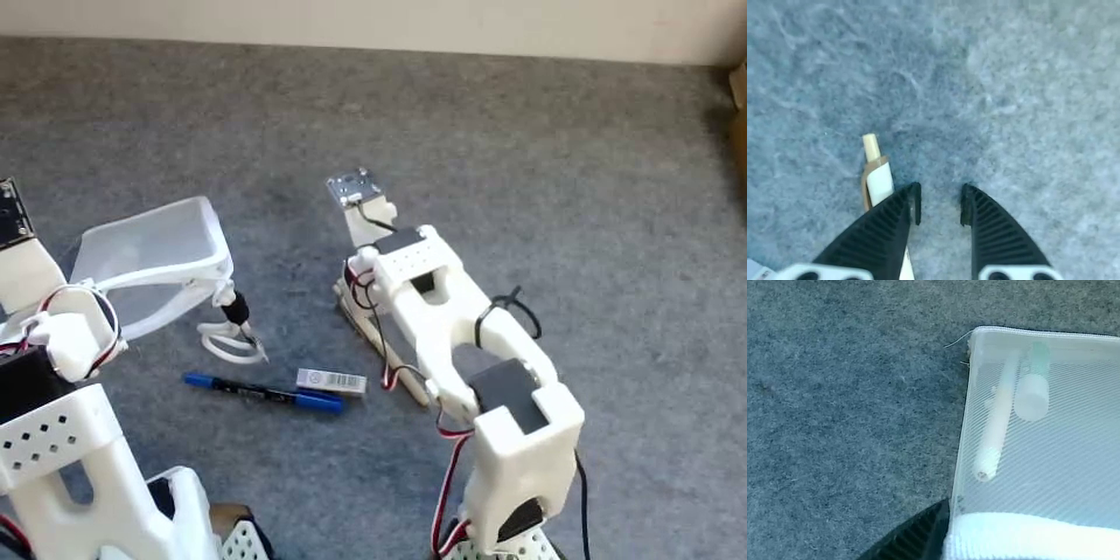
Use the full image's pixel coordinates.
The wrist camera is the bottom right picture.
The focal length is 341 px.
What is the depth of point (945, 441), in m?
0.29
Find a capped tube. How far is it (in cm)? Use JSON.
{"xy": [1030, 390], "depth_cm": 26.1}
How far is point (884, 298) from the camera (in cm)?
32.9
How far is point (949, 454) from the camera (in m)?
0.29
